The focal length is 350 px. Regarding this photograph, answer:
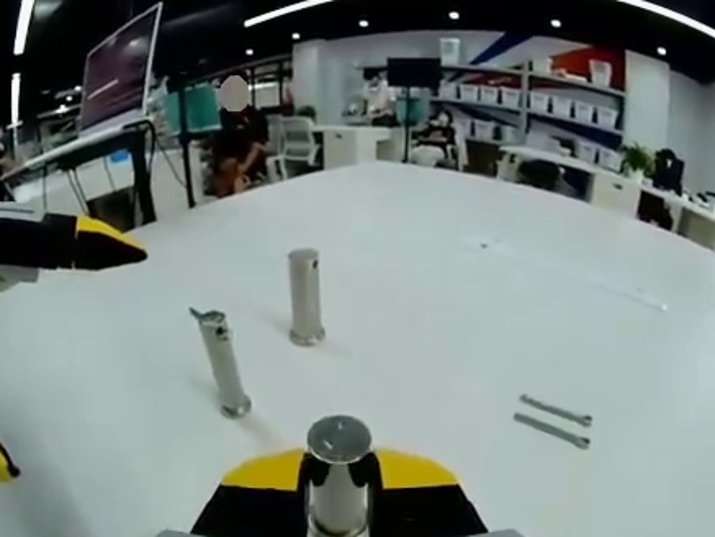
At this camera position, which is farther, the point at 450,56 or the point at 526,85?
the point at 450,56

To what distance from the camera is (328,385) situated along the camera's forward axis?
0.200 metres

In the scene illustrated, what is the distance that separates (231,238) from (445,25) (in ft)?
18.805

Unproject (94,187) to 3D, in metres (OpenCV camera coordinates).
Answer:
(-1.431, -0.491, 1.481)

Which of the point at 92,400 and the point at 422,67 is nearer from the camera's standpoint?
the point at 92,400

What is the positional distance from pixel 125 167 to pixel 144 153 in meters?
1.333

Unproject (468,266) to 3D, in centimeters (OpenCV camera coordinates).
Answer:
(12.1, -0.4, 36.5)

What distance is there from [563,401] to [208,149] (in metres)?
2.211

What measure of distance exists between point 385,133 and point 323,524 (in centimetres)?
401.3

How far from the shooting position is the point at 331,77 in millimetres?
5425

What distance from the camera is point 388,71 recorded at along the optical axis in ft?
11.872

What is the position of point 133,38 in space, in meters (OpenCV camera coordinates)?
(-0.417, -0.471, 0.464)

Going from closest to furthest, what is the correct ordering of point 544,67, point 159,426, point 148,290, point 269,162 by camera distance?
point 159,426, point 148,290, point 269,162, point 544,67

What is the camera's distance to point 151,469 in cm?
13.0

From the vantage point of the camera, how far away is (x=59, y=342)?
0.690 ft

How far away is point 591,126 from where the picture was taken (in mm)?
3693

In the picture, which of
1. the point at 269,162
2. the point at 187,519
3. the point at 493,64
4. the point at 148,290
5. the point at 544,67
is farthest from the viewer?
the point at 493,64

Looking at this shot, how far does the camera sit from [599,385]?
0.196 m

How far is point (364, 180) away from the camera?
2.549ft

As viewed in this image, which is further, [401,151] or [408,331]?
[401,151]

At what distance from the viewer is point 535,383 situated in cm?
20.2

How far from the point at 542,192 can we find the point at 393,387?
0.846 meters

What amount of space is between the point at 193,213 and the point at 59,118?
5.063 meters
